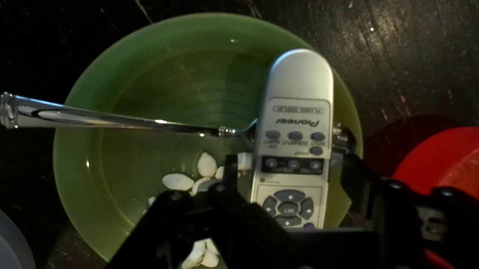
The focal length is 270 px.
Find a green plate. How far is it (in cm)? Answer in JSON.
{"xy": [180, 74], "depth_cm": 16.6}
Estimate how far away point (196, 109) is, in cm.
17.5
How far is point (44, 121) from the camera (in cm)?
14.2
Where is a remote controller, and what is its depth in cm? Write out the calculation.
Pixel: (292, 156)
Edges: (256, 134), (331, 141)
Size in pixels = √((331 − 256)² + (141 − 134)²) = 75 px
Real size ≈ 4.1 cm
Distance from the camera = focal length × real size / size in pixels = 270 × 4.1 / 75 = 14.8 cm
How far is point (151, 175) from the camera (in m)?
0.185
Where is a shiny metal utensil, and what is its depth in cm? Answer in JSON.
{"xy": [25, 112], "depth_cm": 13.9}
